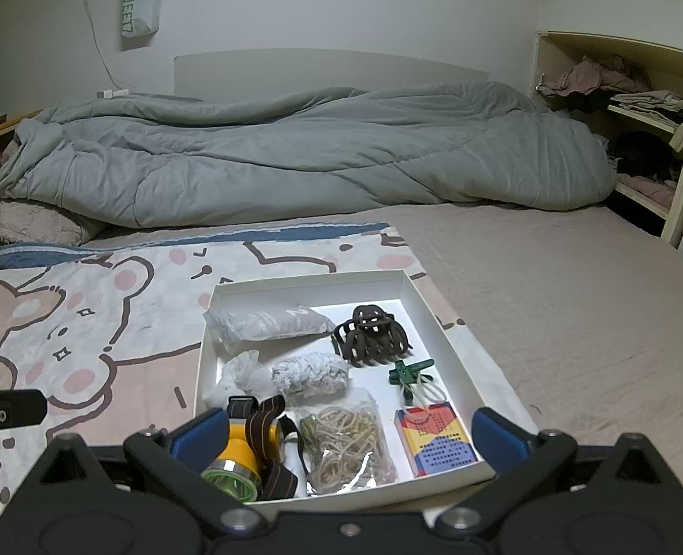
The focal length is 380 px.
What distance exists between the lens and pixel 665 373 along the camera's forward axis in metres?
0.41

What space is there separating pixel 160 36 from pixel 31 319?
1.04 meters

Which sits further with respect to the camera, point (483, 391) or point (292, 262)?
point (292, 262)

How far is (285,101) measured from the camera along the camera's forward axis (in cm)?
105.6

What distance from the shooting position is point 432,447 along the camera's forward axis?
31.2cm

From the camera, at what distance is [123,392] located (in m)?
0.37

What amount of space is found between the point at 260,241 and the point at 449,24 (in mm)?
1160

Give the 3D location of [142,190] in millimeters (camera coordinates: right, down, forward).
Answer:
(-445, -205, 750)

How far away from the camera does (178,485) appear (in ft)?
0.19

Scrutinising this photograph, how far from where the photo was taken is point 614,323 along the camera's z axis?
527mm

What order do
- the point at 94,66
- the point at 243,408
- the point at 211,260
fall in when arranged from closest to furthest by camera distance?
1. the point at 243,408
2. the point at 211,260
3. the point at 94,66

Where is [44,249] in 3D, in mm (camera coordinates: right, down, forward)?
(-628, -79, 615)

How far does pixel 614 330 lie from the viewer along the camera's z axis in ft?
1.67

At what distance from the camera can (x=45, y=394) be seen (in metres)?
0.35

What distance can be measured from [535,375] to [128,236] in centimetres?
85.1

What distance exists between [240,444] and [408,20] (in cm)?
141.4

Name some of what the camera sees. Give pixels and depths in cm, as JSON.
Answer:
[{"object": "yellow headlamp", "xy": [245, 447], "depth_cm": 28.0}, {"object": "green clip", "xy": [409, 372], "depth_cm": 39.5}, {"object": "grey sealed pouch", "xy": [265, 324], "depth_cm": 43.2}, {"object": "colourful small card box", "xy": [434, 440], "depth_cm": 31.9}, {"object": "grey duvet", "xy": [295, 154], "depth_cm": 84.2}, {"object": "white crumpled wad", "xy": [242, 374], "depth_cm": 37.1}]

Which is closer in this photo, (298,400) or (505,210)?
(298,400)
